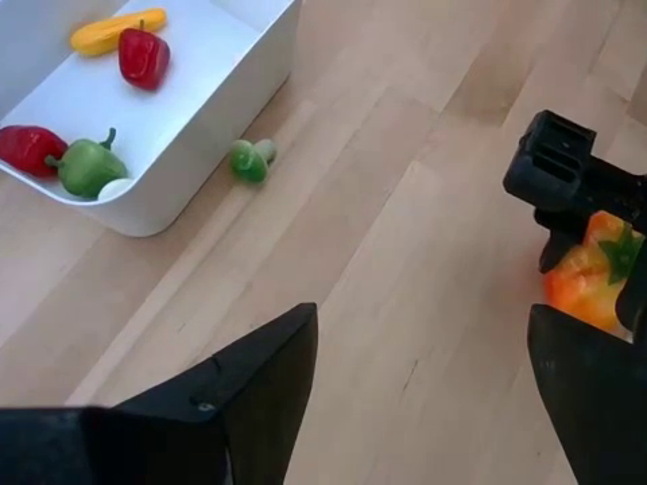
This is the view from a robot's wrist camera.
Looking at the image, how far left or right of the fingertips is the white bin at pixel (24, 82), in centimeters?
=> left 24.3 centimeters
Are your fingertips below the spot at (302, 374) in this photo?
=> no
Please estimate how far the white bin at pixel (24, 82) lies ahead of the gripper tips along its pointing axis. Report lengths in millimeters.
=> approximately 199 millimeters
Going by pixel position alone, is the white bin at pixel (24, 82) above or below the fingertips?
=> above
